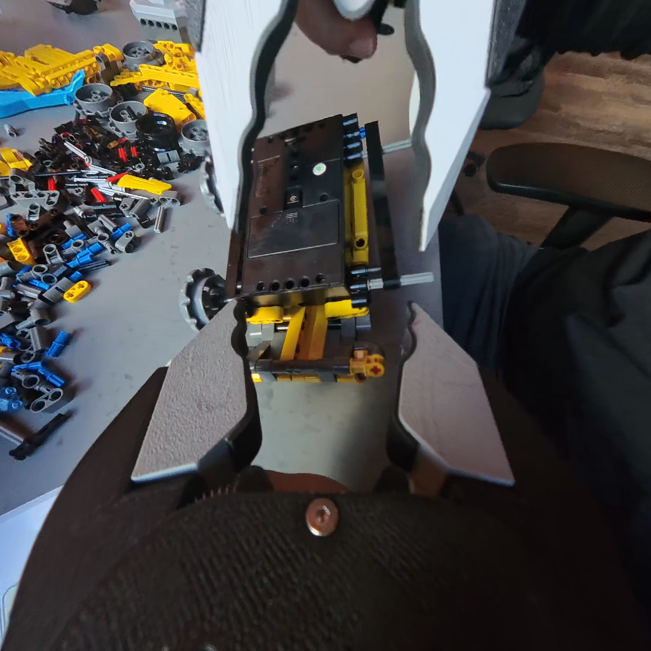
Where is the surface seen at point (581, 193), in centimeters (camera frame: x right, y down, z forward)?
(29.9, -15.5, 32.0)

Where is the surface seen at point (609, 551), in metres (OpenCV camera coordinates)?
(0.051, 0.040, 0.049)

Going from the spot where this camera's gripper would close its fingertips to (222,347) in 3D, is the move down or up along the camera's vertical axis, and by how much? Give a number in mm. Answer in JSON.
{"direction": "down", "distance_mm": 23}

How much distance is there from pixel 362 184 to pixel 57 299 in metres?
0.20

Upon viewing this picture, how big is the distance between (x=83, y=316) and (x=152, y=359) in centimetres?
5.5

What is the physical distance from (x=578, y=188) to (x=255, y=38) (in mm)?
398

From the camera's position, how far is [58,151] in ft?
0.72

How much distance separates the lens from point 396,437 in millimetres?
72

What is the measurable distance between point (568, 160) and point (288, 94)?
0.34 meters

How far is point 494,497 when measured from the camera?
56mm

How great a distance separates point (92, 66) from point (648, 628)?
64.8 cm

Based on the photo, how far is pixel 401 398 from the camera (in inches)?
3.06

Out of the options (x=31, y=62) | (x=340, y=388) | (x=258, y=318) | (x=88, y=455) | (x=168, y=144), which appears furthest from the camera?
(x=31, y=62)

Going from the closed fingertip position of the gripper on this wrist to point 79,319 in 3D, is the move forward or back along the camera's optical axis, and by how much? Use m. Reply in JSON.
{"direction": "forward", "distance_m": 0.020}

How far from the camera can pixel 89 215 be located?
200mm

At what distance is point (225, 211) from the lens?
5.17 inches

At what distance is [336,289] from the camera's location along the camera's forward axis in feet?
0.42

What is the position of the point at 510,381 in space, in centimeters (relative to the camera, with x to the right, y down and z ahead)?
(18.0, 5.5, 26.7)

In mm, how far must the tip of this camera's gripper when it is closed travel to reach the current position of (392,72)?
345

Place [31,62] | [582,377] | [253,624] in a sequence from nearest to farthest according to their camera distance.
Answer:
[253,624], [582,377], [31,62]

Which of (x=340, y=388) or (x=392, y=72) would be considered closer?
(x=340, y=388)

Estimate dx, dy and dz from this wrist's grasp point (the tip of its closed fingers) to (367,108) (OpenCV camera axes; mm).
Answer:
(45, -217, 140)

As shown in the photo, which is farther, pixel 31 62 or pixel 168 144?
pixel 31 62

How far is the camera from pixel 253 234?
0.15 metres

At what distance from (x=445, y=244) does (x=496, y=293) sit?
8.7 cm

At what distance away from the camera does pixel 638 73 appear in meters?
1.87

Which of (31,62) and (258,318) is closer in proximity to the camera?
(258,318)
